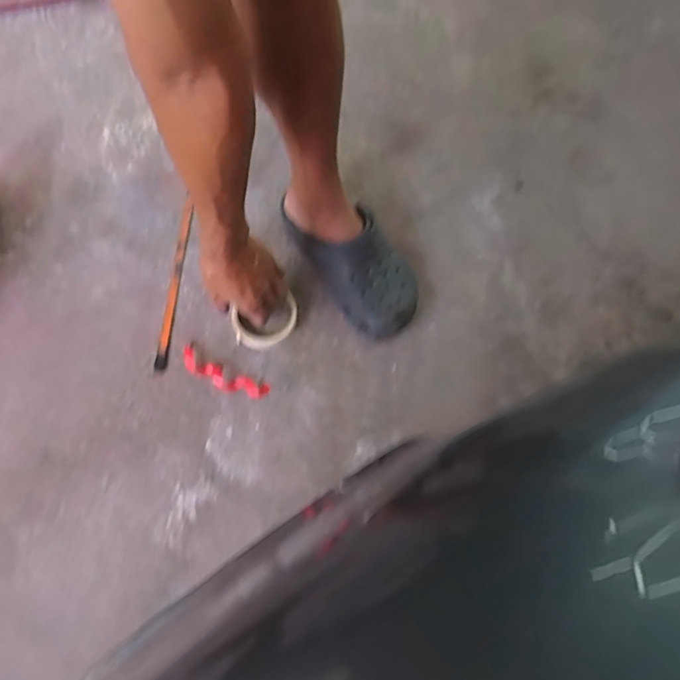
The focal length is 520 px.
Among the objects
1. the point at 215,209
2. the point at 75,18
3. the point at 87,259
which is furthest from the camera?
the point at 75,18

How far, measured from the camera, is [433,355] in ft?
2.469

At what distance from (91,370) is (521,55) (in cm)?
96.0

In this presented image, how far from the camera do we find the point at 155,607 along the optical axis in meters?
0.623

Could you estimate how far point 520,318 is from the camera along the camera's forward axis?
761 millimetres

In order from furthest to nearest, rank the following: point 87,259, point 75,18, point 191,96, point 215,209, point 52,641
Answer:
1. point 75,18
2. point 87,259
3. point 52,641
4. point 215,209
5. point 191,96

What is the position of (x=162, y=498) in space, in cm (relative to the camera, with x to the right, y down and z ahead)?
(-22.9, 20.5, 67.1)

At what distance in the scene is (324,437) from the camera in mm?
699

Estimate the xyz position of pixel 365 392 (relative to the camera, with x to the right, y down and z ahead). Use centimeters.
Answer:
(3.6, 7.3, 73.0)

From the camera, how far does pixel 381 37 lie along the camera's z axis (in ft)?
3.237

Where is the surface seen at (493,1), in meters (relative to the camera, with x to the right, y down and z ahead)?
(0.327, -0.721, 1.109)

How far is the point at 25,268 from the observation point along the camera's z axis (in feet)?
2.539

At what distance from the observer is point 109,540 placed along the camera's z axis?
65.2 cm

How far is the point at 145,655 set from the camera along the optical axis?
599 mm

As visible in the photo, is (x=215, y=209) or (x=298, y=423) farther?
(x=298, y=423)

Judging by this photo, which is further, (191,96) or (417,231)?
(417,231)

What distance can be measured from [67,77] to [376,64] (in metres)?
0.556

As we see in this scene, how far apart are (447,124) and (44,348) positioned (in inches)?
29.13

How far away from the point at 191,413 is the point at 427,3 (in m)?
0.893

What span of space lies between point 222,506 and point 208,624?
134 mm

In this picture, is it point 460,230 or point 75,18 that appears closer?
point 460,230

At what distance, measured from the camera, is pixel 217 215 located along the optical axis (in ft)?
1.690

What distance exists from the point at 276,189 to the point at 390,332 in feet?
1.043
